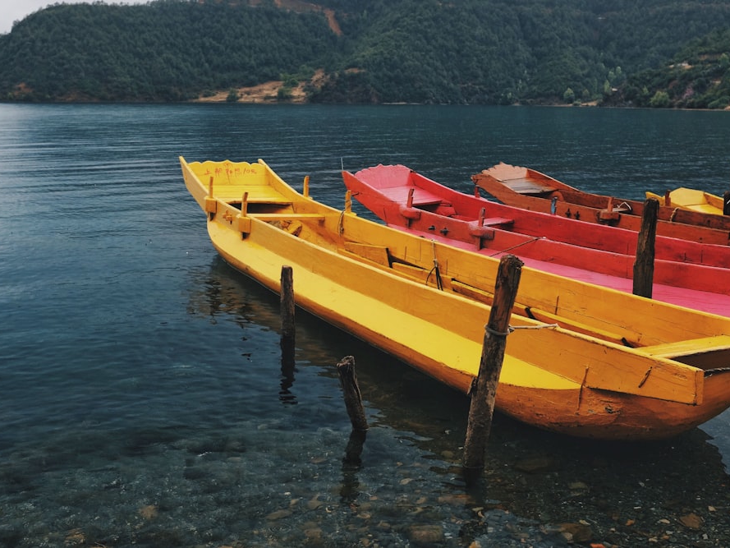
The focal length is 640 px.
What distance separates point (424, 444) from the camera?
9.31 meters

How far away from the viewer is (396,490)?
326 inches

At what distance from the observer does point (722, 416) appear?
10041mm

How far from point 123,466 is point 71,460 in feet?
2.62

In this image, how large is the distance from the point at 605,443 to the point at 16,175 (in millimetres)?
36047

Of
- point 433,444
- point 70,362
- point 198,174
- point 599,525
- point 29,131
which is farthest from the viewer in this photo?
point 29,131

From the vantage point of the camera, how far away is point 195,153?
4741 cm

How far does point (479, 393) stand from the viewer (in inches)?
316

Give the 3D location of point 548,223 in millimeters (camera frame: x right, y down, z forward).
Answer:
(4922, -1369, 17130)

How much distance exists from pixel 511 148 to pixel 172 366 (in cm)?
4712

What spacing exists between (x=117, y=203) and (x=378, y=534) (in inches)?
959

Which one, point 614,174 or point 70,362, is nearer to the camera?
point 70,362

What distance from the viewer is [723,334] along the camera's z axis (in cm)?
910

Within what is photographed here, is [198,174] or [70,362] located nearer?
[70,362]

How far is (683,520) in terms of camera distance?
24.9ft

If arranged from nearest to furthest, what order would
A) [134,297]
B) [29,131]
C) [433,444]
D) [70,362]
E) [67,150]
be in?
[433,444] < [70,362] < [134,297] < [67,150] < [29,131]

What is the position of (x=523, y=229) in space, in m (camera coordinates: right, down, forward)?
(4.38, -1.23, 17.63)

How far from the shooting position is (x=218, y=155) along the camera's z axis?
46361mm

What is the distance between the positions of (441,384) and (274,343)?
12.8ft

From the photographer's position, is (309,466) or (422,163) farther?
(422,163)

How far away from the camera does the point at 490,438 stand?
369 inches

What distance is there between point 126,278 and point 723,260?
14.7 meters

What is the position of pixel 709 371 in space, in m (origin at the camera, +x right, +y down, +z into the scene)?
(4.15, 1.18, 7.69)
